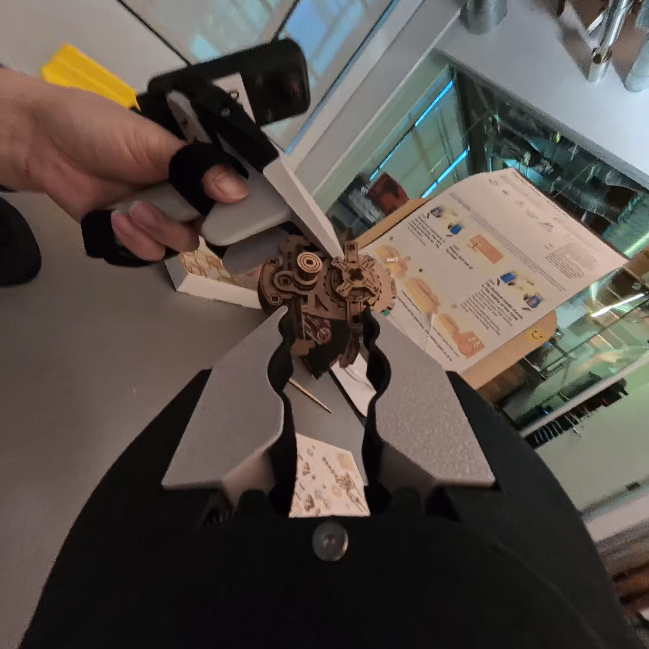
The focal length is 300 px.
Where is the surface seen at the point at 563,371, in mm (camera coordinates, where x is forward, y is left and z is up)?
(4148, -3446, -686)

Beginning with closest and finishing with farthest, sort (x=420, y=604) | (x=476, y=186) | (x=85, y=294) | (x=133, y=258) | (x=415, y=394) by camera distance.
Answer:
(x=420, y=604) → (x=415, y=394) → (x=133, y=258) → (x=85, y=294) → (x=476, y=186)

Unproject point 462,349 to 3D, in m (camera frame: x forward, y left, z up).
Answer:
(0.458, -0.216, -0.041)

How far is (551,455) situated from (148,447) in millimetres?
4911

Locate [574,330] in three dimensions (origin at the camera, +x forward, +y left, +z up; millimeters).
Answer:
(4180, -3623, -101)

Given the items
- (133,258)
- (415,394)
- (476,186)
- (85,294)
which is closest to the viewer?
(415,394)

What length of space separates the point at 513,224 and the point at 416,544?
590mm

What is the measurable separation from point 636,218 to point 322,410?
172.83 inches

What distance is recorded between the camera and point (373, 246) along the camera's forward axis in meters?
0.560

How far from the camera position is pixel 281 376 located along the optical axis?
0.102 meters

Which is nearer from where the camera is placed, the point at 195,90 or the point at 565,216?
the point at 195,90

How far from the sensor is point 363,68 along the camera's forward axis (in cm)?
302.6

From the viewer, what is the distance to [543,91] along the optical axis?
7.821ft

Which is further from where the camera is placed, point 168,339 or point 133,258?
point 168,339

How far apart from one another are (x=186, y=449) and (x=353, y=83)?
3.902 meters

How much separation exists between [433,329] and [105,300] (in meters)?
0.436

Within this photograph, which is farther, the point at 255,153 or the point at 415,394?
the point at 255,153

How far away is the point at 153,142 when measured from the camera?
0.552 feet

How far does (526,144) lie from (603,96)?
1.491 metres

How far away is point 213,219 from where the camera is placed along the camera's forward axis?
16.8 cm

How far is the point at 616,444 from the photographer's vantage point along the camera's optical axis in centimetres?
316.5

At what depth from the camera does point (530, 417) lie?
4.360 metres

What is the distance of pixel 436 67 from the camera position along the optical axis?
3.030 meters
